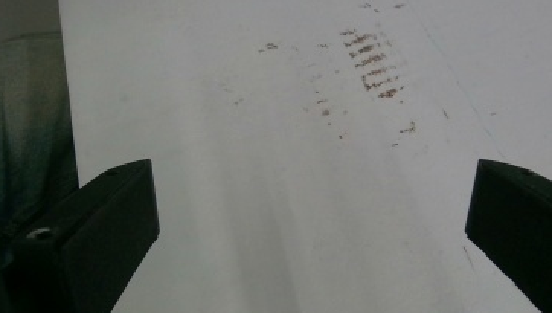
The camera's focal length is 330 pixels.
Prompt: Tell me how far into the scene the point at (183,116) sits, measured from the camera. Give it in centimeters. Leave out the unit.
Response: 25.0

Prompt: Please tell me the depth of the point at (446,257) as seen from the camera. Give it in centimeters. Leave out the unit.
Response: 21.9

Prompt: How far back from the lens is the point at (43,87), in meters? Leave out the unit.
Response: 0.378

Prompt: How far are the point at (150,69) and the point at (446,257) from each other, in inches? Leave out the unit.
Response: 10.1

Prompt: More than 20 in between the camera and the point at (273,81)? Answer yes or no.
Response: No

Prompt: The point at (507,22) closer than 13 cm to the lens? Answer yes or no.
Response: No

